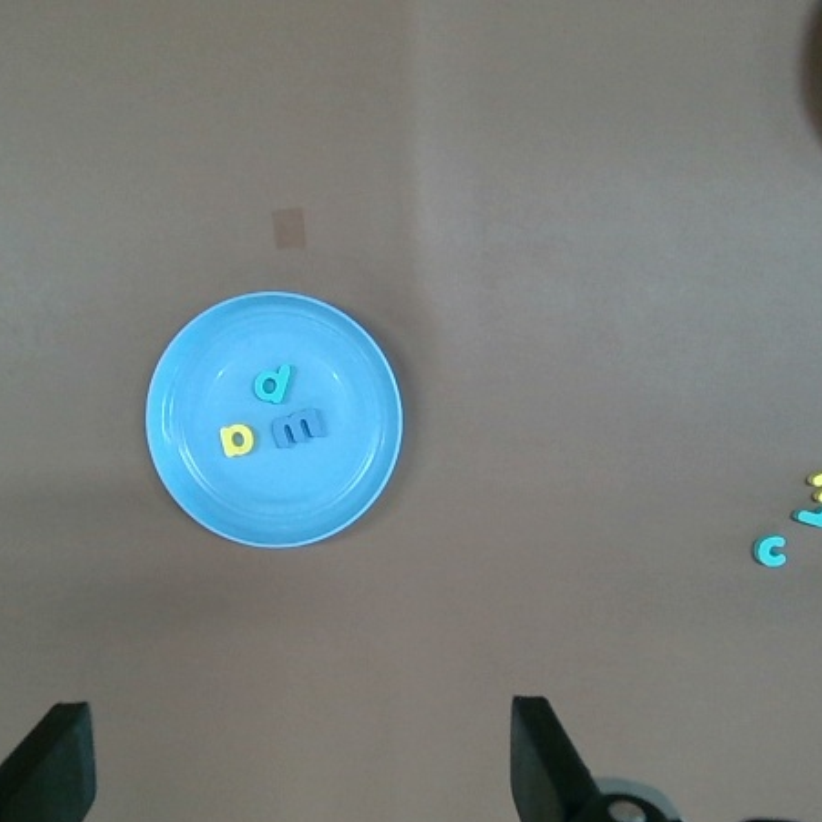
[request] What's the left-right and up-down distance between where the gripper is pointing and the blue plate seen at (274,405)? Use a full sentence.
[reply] To point right at the blue plate, I need to shift 51 millimetres to the left and 59 millimetres up.
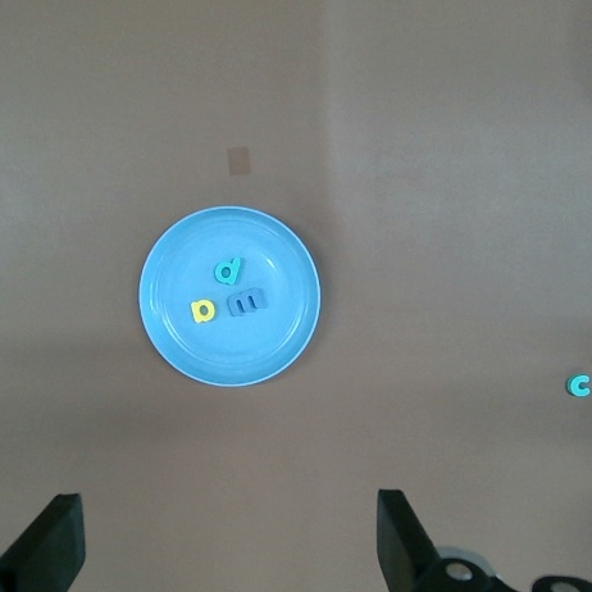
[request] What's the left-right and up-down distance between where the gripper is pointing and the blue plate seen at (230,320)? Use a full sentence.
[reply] To point right at the blue plate, I need to shift 29 millimetres to the left and 18 millimetres up.
